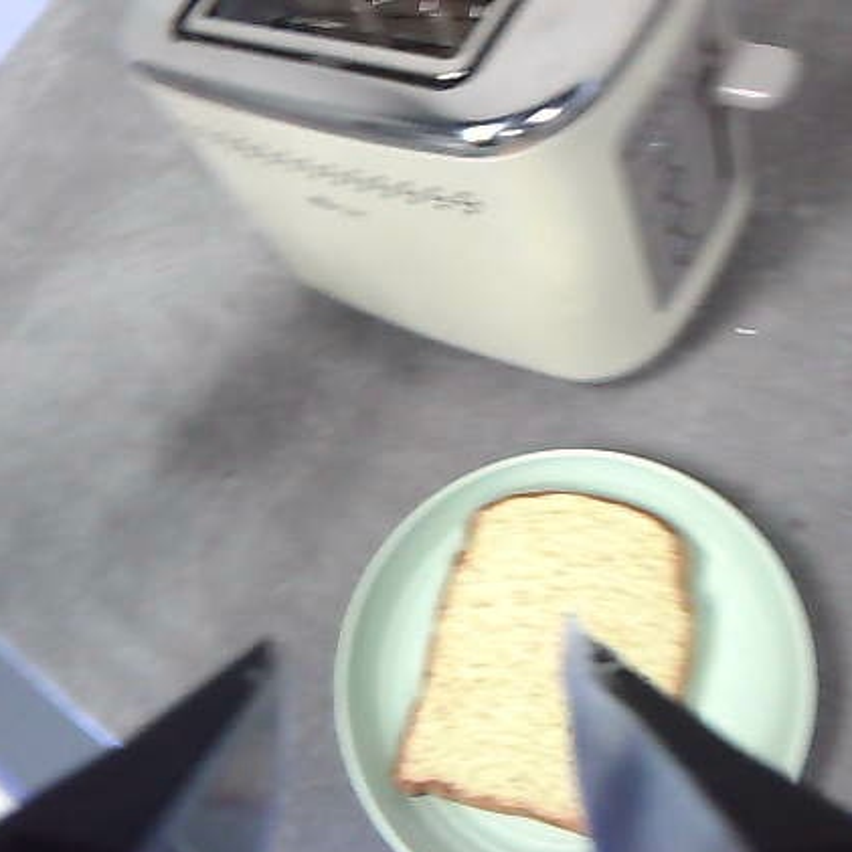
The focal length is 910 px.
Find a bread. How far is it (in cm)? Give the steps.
Position in the image: (543, 557)
Edges: (515, 812), (602, 501)
Apparent span = √((602 − 515)² + (812 − 501)²) = 323 px
True span ≈ 13.8 cm
Depth = focal length × true span ÷ apparent span = 910 × 13.8 ÷ 323 = 38.9 cm
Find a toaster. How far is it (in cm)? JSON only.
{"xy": [506, 177], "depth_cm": 32.3}
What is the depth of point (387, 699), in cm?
41.8
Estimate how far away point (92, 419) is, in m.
0.579
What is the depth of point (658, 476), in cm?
40.4
